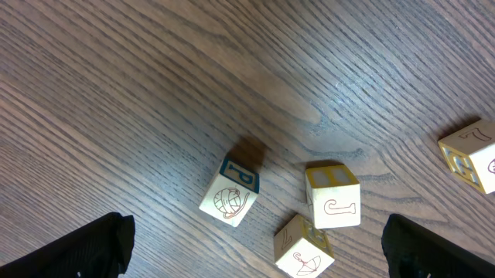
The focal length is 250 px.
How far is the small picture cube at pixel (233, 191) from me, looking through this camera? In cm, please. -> Roughly 16.1 cm
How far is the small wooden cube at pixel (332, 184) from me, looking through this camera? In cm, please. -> Roughly 16.0 cm
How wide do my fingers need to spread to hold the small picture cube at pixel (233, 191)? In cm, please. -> Roughly 3.0 cm
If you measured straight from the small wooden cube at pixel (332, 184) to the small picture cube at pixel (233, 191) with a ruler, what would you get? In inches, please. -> Roughly 2.5 in
